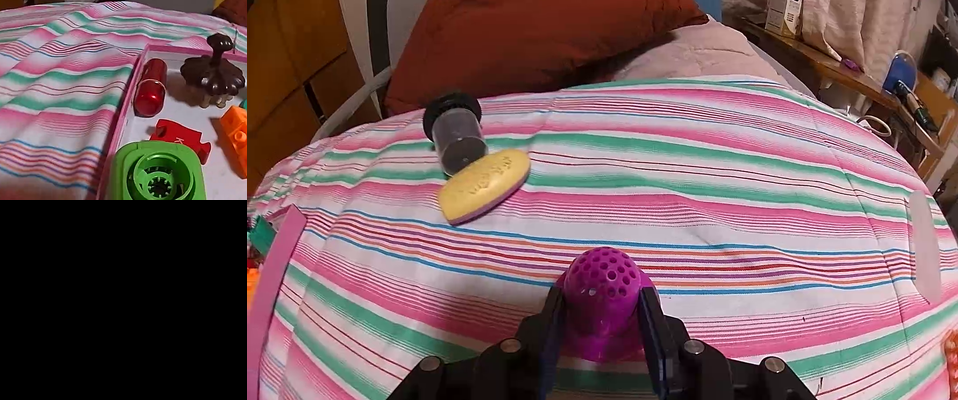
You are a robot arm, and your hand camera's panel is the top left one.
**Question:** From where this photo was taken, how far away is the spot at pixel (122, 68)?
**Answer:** 23.7 cm

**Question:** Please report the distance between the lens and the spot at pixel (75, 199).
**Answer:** 13.9 cm

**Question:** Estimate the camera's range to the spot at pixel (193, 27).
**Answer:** 34.7 cm

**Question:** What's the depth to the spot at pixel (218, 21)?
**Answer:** 38.1 cm

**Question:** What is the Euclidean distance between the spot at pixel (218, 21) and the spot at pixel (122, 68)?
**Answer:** 26.1 cm

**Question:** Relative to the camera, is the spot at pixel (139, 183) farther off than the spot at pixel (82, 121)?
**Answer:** nope

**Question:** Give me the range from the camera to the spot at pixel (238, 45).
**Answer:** 30.1 cm

